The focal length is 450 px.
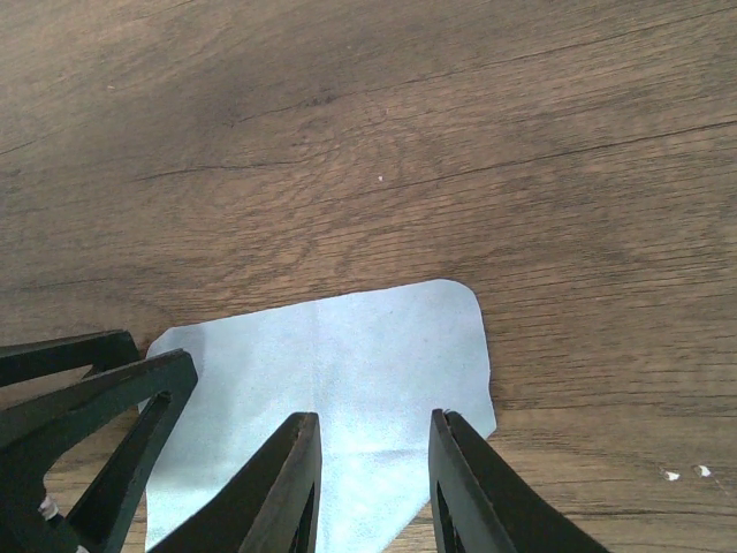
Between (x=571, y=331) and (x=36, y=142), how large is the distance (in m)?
0.263

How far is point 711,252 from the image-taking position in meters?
0.132

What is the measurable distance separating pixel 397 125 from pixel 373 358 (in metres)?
0.088

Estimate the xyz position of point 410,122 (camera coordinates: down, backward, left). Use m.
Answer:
(-0.058, -0.169, -0.017)

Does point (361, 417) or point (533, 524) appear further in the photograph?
point (361, 417)

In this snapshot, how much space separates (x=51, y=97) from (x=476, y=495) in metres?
0.275

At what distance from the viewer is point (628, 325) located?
0.442 ft

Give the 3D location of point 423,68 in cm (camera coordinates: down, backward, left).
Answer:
(-8.0, -17.2, -2.2)

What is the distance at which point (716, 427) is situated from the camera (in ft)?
0.405

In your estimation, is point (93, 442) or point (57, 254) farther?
point (57, 254)

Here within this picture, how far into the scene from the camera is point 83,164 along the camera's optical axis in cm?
21.4

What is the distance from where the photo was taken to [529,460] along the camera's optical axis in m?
0.135

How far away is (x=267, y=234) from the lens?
0.177m

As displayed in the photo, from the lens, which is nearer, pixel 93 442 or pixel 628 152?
pixel 628 152

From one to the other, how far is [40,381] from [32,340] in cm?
2.0

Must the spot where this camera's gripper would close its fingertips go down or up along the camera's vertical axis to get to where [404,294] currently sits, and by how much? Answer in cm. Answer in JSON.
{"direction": "up", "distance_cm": 2.8}

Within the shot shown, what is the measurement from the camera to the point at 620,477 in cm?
12.8

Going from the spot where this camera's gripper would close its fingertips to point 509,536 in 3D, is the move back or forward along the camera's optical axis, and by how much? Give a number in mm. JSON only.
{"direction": "back", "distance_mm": 42}

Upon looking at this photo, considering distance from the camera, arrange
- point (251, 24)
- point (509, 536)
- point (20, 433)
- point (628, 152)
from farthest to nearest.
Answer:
point (251, 24)
point (628, 152)
point (20, 433)
point (509, 536)

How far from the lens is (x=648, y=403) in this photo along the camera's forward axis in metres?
0.129

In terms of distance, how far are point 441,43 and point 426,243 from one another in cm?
8.0

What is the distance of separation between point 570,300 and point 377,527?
0.095 metres

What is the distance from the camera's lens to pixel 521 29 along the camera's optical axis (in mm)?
163

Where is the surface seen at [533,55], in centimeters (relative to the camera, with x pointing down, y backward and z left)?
(-7.9, -16.0, -6.0)

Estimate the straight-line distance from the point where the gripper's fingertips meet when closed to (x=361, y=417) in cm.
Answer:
5.9

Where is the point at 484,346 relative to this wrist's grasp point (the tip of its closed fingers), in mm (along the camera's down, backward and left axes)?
(-12, -50, -37)

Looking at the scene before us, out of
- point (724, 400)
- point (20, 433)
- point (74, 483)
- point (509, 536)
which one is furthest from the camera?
point (74, 483)
